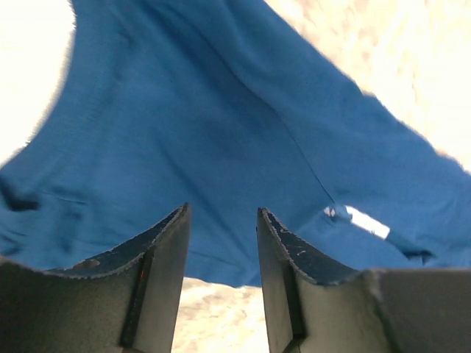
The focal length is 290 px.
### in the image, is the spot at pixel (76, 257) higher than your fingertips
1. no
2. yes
1. no

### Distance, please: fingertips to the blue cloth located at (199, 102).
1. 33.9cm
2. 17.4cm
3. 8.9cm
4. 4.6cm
3. 8.9cm

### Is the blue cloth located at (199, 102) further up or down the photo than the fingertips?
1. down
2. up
2. up

